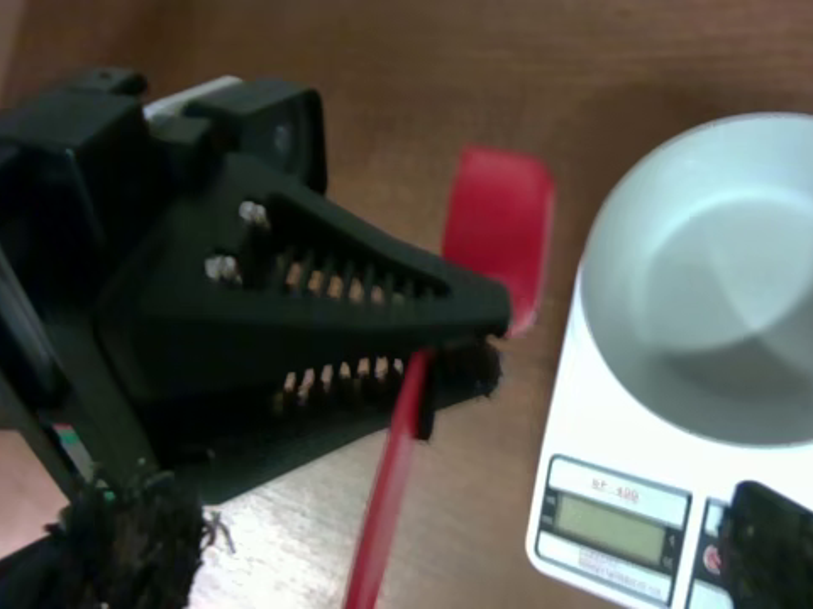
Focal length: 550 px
the white digital scale at (636, 479) left-right relation to gripper ... Right
fingers to the red scoop forward along the gripper's pointing direction ... 3 in
remaining gripper advance to the white digital scale at (636, 479) ... 5 in
